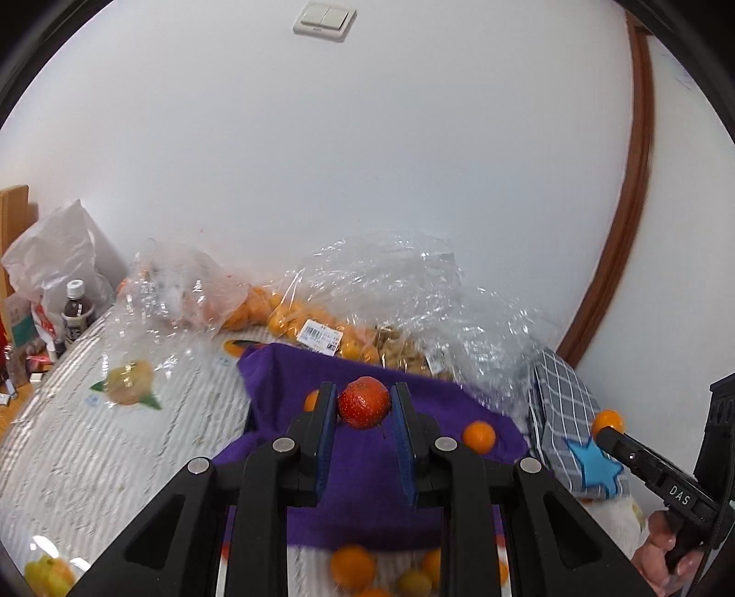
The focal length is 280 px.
**Question:** What depth does the camera see the grey checked pillow at (cm)? A rough figure will do. Write numbers in words. If something is missing from the image, reply "skip".
**Answer:** thirty-nine centimetres

**Question:** How far away from the viewer does pixel (451, 103) sit (cm)? A rough figure will do. Write numbers in words.
**Answer:** thirty-seven centimetres

**Question:** How long would a straight line from pixel (285, 494) to the white wall at (367, 183) be (cm)? A rough figure will do. Write numbers in words. If something is missing from the image, reply "skip".
**Answer:** forty-five centimetres

**Question:** depth of the purple cloth at (367, 481)
Measure in cm. A rough figure will do. Write numbers in words. If something is missing from the image, reply "skip".
**Answer:** twenty-three centimetres

